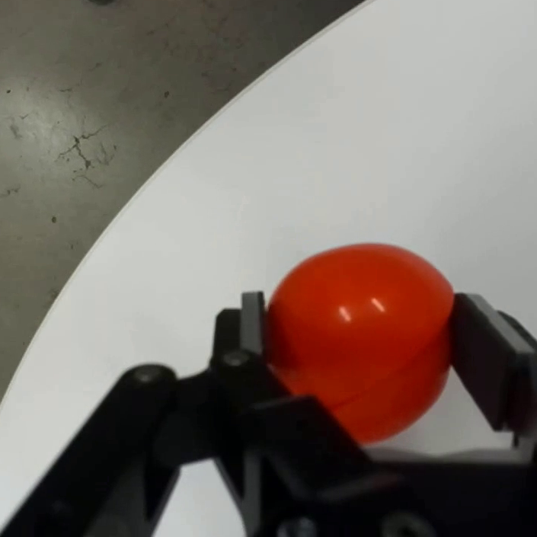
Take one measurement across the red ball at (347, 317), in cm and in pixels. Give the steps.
Actual size ≈ 5.5 cm
Edges: (288, 273), (442, 389)
Apparent size = √((442 − 288)² + (389 − 273)²) = 193 px
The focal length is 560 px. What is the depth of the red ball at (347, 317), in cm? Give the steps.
Distance = focal length × actual size ÷ apparent size = 560 × 5.5 ÷ 193 = 16.0 cm
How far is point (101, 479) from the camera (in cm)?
8.9
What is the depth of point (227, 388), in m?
0.12
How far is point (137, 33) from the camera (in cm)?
110.0
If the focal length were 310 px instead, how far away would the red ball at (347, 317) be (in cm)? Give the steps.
Distance = focal length × actual size ÷ apparent size = 310 × 5.5 ÷ 193 = 8.8 cm
